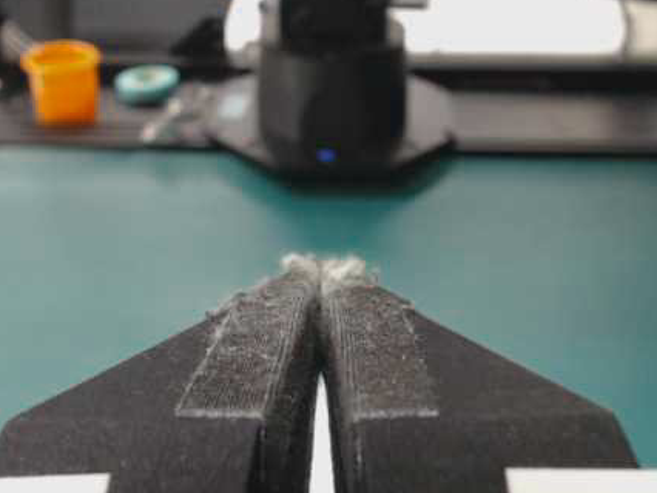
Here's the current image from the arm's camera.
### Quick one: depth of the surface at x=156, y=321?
0.63 m.

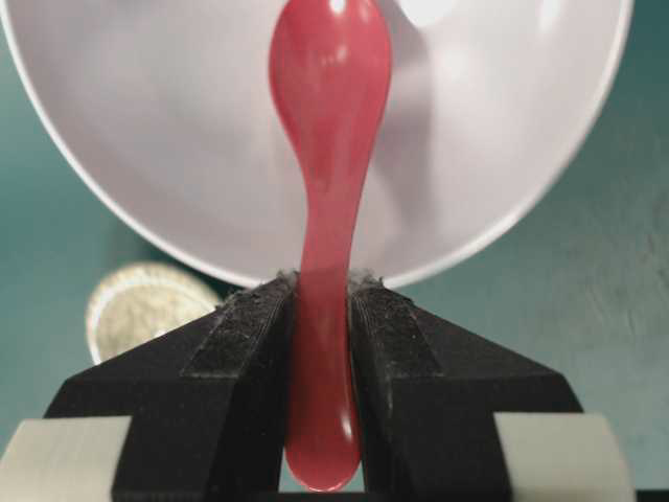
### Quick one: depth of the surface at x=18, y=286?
0.30 m.

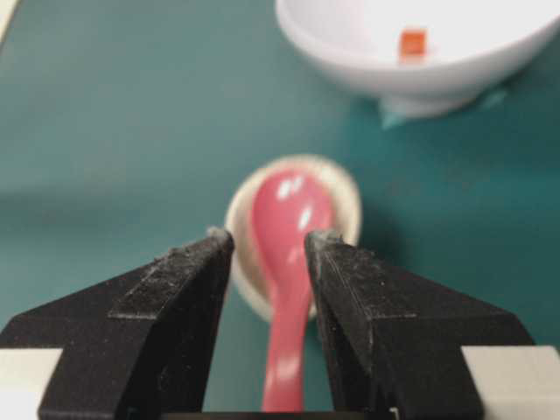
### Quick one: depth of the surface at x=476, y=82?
0.26 m.

